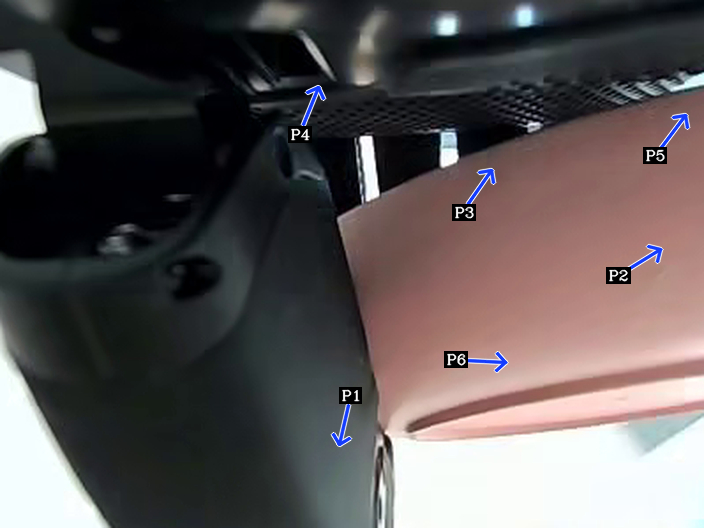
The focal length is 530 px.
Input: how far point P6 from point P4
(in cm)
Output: 4.6 cm
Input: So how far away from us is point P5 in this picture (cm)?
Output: 7.2 cm
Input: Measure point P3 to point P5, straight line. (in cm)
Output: 2.9 cm
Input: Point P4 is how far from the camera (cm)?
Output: 6.5 cm
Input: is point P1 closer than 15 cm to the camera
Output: Yes
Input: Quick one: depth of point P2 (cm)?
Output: 6.9 cm
